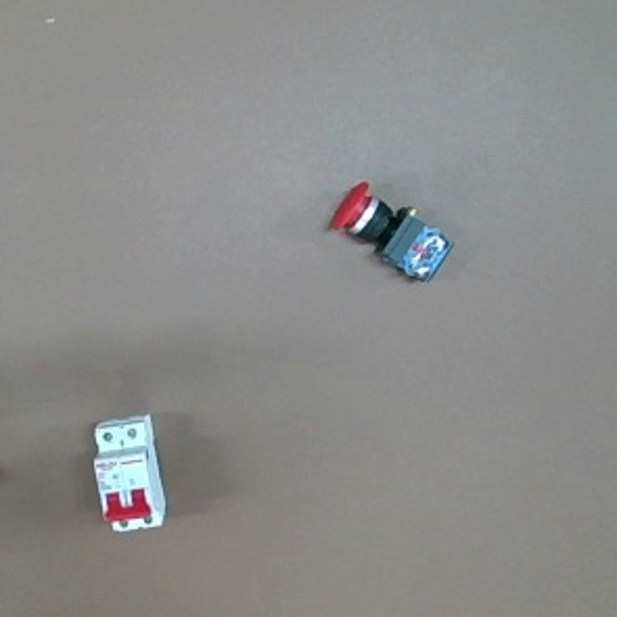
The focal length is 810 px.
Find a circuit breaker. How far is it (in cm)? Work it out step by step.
Position in the image: (128, 471)
Endpoints: (119, 420), (137, 529)
Span in pixels = √((137 − 119)² + (529 − 420)²) = 110 px
True span ≈ 7.7 cm
Distance from the camera = focal length × true span / span in pixels = 810 × 7.7 / 110 = 56.7 cm
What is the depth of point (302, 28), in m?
0.565
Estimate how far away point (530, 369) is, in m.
0.594
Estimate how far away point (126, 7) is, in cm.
56.8
